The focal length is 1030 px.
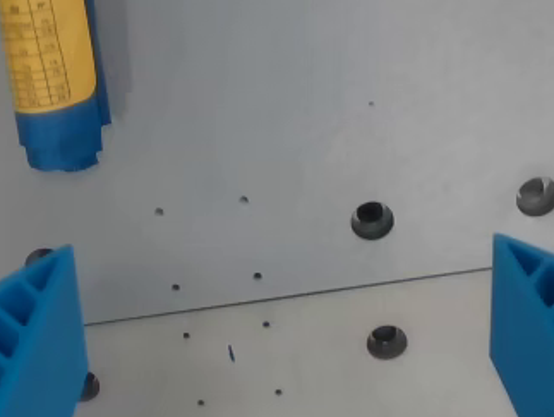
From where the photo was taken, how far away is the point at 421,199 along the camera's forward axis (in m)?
0.435

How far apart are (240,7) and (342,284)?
127mm

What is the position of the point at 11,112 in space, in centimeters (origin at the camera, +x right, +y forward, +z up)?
(-10.6, 41.8, 3.8)

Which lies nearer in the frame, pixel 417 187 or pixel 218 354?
pixel 417 187

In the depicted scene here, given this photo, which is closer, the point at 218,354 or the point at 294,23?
the point at 294,23

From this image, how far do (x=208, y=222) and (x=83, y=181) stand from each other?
0.178ft

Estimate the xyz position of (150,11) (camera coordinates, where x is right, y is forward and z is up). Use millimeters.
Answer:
(-48, 403, 75)

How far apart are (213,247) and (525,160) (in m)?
0.136

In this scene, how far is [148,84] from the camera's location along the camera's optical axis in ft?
1.358

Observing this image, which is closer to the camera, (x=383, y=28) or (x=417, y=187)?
(x=383, y=28)

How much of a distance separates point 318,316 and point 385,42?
0.412 ft

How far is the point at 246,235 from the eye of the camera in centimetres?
44.1

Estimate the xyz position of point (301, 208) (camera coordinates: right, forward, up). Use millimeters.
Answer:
(10, 436, 0)

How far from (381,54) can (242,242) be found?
9.9 cm

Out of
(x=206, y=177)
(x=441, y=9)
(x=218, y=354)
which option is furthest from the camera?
(x=218, y=354)

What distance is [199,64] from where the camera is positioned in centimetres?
41.1

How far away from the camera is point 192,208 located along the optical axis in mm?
436

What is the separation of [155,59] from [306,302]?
125 mm

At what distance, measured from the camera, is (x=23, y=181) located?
43.0 centimetres

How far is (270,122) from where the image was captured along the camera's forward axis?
16.58 inches

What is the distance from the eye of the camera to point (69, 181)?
430 mm

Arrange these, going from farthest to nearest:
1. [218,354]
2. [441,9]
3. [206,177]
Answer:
1. [218,354]
2. [206,177]
3. [441,9]

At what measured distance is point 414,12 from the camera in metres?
0.404
